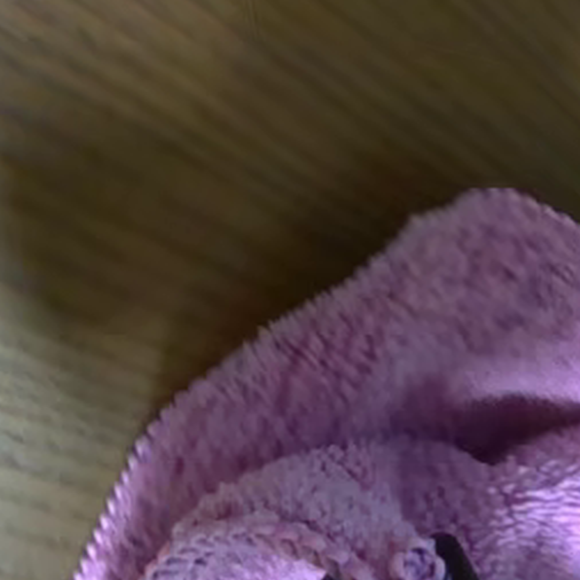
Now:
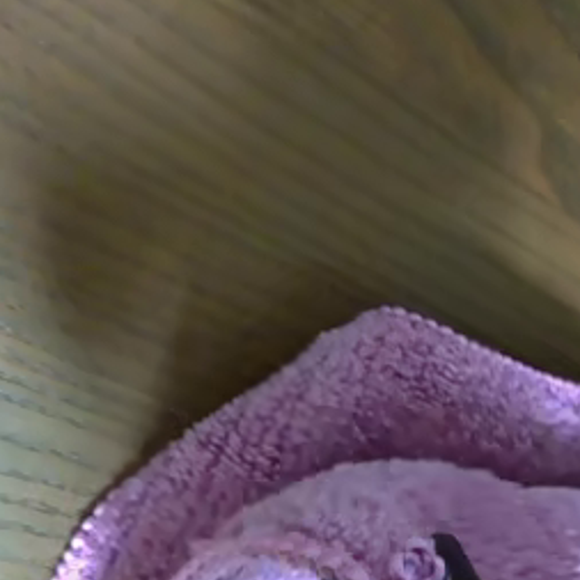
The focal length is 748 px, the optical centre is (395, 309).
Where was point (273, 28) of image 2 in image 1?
out of view
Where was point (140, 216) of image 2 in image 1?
out of view
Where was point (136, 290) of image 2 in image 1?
[335, 44]
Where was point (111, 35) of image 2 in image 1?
out of view
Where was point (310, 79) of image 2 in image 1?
out of view
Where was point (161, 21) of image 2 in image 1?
out of view
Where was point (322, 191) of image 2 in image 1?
out of view
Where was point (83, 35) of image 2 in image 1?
out of view
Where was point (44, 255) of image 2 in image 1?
out of view
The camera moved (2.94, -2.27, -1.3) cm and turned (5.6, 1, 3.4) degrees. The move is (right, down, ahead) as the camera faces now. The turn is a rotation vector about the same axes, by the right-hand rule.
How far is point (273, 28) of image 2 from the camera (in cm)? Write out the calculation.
Match in image 1: out of view, so can't triangulate
Depth by eye ≈ 11.7 cm
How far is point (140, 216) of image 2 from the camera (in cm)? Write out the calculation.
Match in image 1: out of view, so can't triangulate
Depth by eye ≈ 11.6 cm
